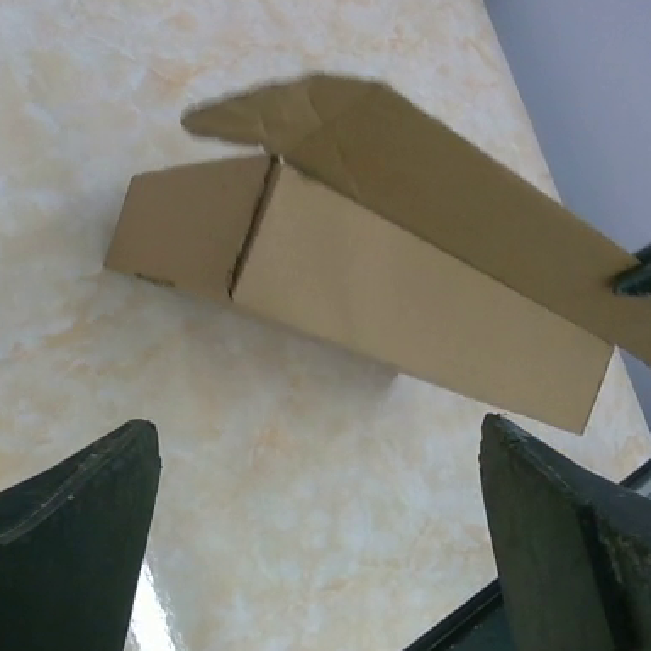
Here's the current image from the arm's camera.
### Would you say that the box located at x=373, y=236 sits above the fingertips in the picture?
yes

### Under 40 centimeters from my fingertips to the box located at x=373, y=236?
yes

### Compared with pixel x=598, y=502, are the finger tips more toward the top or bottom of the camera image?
top

